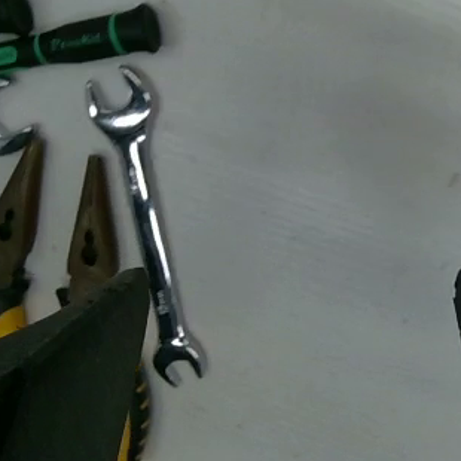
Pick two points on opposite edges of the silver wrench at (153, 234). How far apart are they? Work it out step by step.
Real size ~ 12.2 cm
Edge pixels: (121, 107), (186, 361)
Size in pixels = sqrt((186 - 121)**2 + (361 - 107)**2) = 262 px
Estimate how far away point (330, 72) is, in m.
0.234
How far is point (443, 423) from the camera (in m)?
0.274
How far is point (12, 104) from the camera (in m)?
0.253
